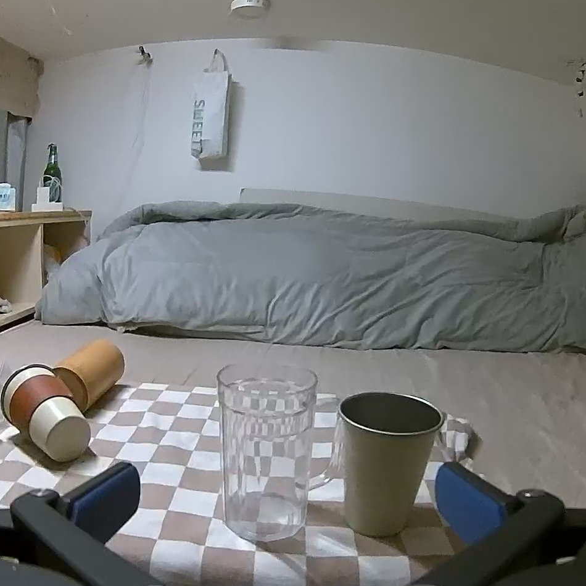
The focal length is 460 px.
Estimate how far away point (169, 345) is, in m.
1.117
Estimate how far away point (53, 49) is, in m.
1.256
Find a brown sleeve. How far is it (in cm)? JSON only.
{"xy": [34, 394], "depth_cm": 42.9}
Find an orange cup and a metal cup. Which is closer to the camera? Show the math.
Orange cup: at (92, 364), depth ≈ 55.0 cm
Metal cup: at (383, 461), depth ≈ 32.5 cm
Depths: 32.5 < 55.0
Closer: metal cup
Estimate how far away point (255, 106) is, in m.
1.427
